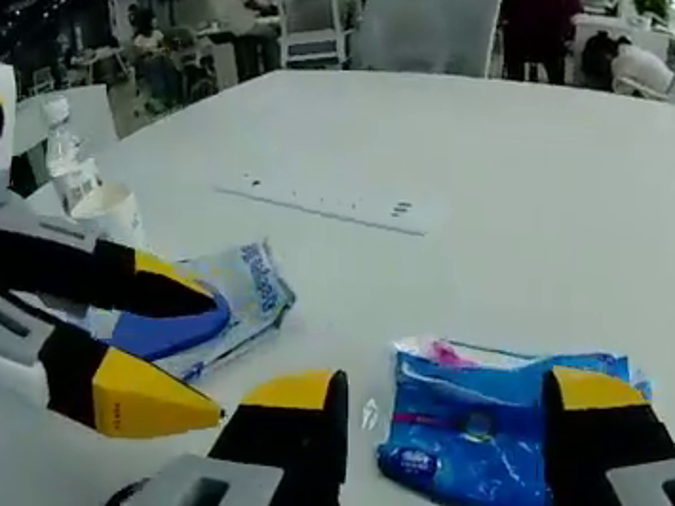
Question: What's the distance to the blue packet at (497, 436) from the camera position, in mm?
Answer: 181 millimetres

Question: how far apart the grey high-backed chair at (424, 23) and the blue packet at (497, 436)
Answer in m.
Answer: 1.098 metres

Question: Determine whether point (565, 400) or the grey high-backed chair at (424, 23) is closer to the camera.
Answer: point (565, 400)

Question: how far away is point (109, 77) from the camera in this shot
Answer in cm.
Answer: 434.3 centimetres

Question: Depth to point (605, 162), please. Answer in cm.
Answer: 44.2 centimetres

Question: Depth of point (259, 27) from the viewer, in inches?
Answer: 140.1 inches

